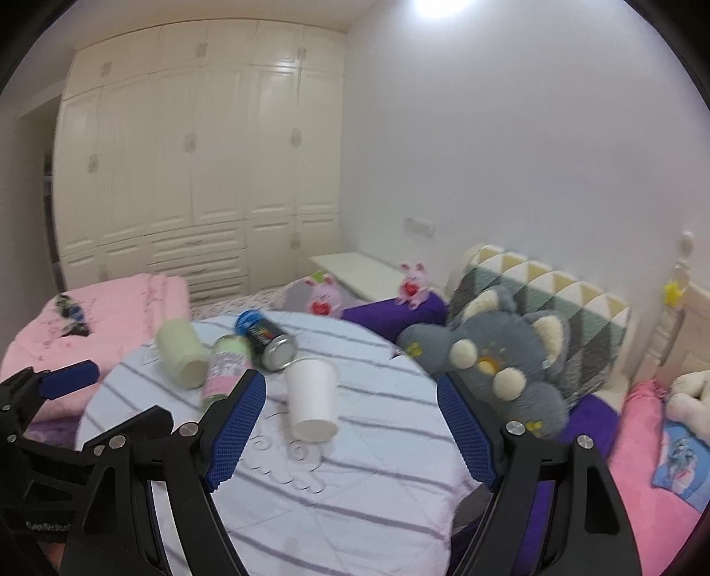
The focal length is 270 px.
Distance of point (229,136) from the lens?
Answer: 154.6 cm
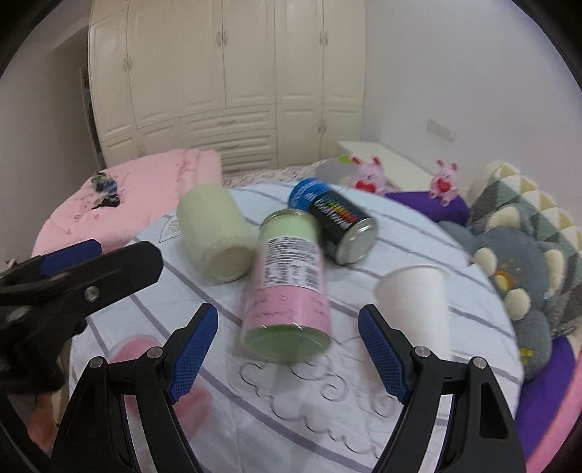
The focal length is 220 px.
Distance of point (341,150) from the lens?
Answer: 149.4 cm
